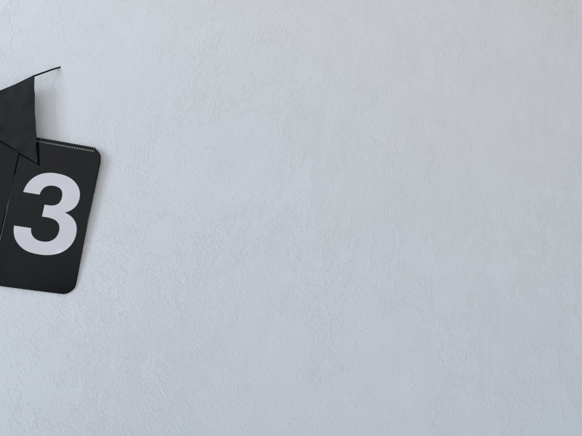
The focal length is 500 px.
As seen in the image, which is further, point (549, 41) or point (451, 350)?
point (549, 41)

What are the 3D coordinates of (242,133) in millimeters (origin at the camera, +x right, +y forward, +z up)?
(-107, 1127, 198)

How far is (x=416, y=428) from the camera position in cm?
111

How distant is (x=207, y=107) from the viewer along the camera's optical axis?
112cm

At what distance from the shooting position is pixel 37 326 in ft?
3.20

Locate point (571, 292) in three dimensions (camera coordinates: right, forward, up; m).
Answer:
(0.69, 1.24, -0.17)

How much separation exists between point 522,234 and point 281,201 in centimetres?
61

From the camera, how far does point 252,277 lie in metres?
1.08

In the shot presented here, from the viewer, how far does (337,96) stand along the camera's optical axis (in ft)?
3.91

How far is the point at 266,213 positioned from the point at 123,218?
301 millimetres

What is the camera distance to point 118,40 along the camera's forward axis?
1100mm

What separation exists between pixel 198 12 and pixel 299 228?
544 mm

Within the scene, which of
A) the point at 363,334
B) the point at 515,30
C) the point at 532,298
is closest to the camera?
the point at 363,334

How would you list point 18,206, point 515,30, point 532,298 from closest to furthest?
point 18,206
point 532,298
point 515,30

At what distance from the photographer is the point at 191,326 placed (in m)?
1.04

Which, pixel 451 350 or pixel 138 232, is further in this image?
pixel 451 350

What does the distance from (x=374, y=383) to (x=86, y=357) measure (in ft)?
1.97

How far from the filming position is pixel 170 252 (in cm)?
105

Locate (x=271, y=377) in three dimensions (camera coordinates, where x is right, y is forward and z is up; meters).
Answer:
(-0.04, 1.05, -0.33)

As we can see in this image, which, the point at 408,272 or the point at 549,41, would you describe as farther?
the point at 549,41

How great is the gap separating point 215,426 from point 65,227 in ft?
1.64

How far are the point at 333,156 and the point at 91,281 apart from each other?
59cm

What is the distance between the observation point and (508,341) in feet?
3.89
